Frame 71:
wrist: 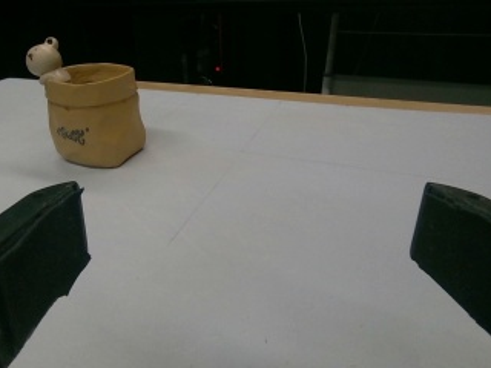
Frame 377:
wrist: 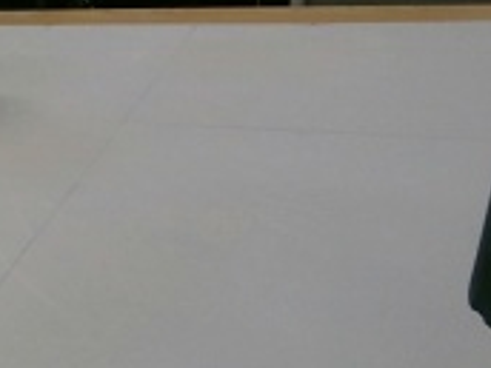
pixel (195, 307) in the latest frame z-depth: 208 millimeters
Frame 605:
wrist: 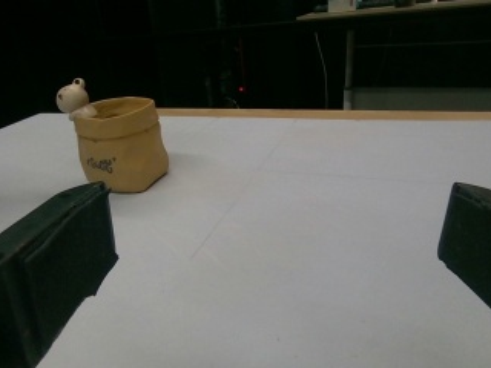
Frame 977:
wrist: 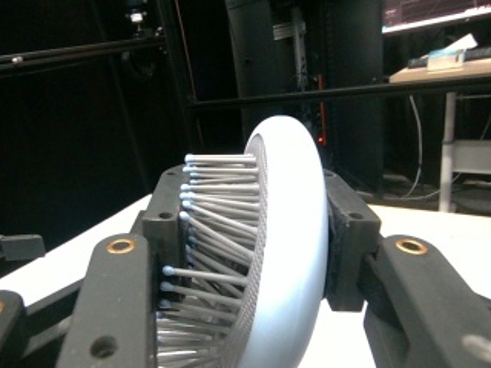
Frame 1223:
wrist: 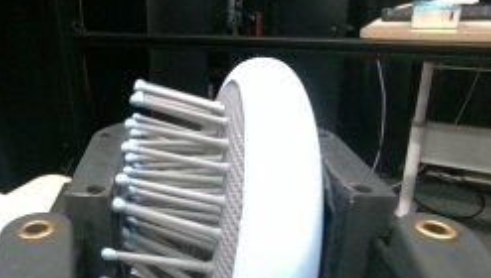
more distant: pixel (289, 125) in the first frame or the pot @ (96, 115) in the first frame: pixel (289, 125) in the first frame
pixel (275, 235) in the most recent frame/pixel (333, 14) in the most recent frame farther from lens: pixel (333, 14) in the most recent frame
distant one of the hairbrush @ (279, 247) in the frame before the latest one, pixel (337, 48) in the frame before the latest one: pixel (337, 48) in the frame before the latest one
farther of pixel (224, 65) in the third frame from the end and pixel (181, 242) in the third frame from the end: pixel (224, 65) in the third frame from the end
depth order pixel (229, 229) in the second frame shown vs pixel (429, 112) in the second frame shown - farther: pixel (429, 112) in the second frame shown
